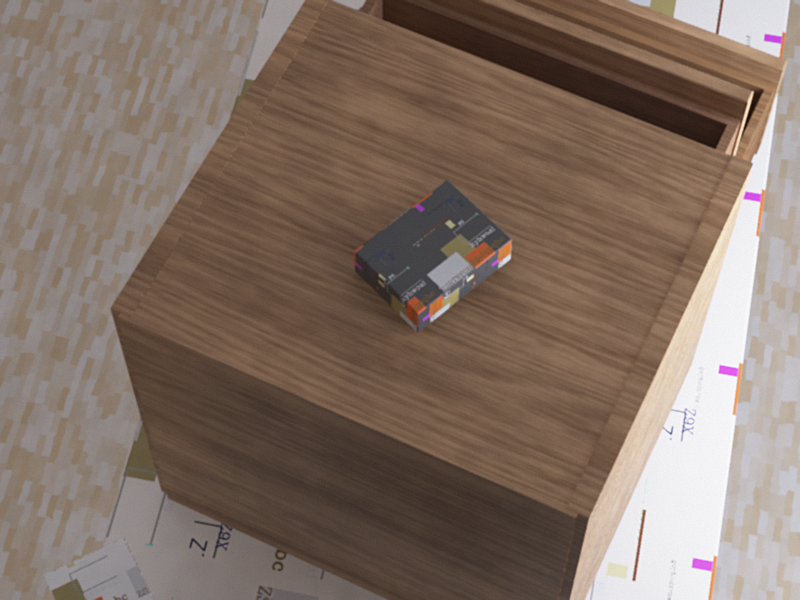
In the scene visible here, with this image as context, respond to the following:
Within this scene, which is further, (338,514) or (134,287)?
(338,514)

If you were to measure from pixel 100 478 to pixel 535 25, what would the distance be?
102.9cm

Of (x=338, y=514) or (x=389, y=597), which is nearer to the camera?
(x=338, y=514)

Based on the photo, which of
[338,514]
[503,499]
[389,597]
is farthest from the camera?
[389,597]

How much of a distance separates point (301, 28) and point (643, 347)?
14.87 inches

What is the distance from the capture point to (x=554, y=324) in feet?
4.417

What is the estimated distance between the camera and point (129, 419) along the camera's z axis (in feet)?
7.685

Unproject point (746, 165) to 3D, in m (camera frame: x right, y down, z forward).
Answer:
(0.261, -0.101, 1.411)

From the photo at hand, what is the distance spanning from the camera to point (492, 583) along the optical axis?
1452 mm

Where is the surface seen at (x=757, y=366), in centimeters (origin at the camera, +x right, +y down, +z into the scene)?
(45.4, 8.4, 238.0)

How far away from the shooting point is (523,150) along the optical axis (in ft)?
4.653

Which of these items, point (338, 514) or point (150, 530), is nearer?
point (338, 514)

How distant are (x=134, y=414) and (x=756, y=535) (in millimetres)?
781

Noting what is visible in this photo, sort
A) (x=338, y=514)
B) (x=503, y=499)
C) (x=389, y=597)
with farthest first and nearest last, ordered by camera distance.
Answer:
(x=389, y=597)
(x=338, y=514)
(x=503, y=499)

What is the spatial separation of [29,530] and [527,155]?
3.563ft

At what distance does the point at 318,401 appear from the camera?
1316 millimetres

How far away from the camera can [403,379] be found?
132.5 centimetres

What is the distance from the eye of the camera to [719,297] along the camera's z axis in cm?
174.2

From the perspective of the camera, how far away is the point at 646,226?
138.6 centimetres

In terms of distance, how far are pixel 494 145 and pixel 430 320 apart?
161 mm

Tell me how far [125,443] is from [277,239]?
100.4cm

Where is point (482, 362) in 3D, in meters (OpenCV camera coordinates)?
(0.059, 0.044, 1.331)

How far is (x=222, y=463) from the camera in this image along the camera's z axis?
150.5 cm
